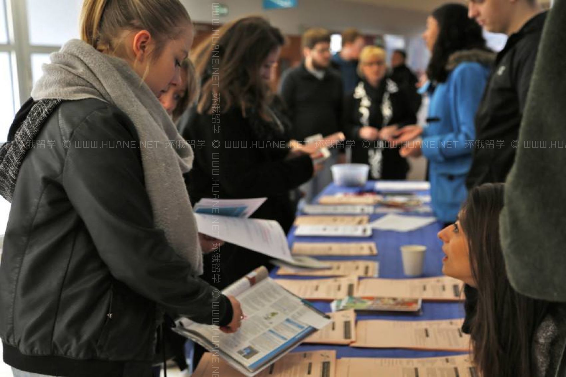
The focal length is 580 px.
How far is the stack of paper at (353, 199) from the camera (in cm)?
309.8
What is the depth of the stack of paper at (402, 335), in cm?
139.0
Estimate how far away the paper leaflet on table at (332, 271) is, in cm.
192.1
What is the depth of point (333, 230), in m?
2.43
